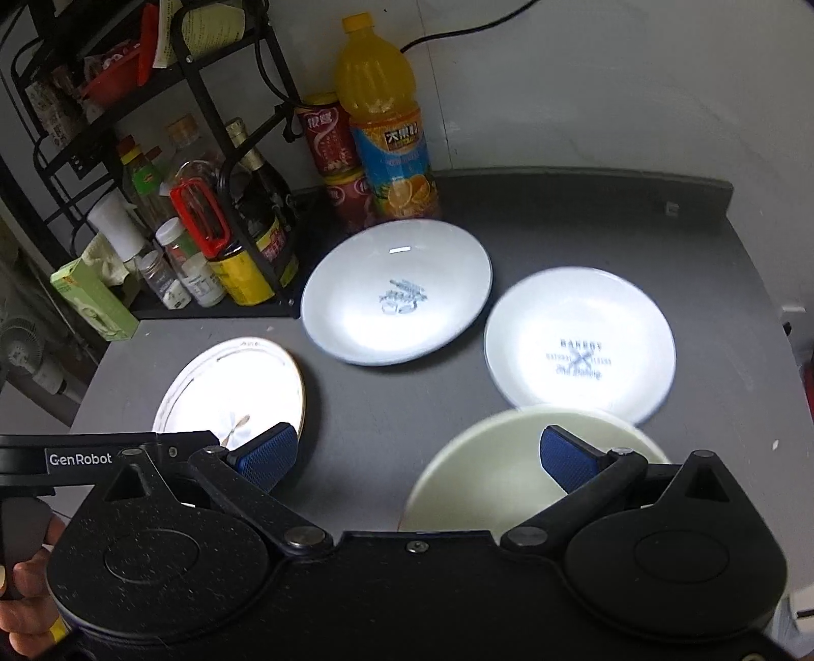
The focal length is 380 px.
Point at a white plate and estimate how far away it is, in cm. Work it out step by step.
Position in the image: (394, 292)
Opposite edges: (305, 328), (487, 255)
Span in the image = √((487 - 305)² + (328 - 255)²) = 196 px
Real span ≈ 19.4 cm
Distance from the camera = focal length · real span / span in the image = 380 · 19.4 / 196 = 37.6 cm
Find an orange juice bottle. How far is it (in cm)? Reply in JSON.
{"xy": [374, 77], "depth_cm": 30.1}
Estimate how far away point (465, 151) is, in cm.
43.8
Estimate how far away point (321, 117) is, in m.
0.364
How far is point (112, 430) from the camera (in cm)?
37.9
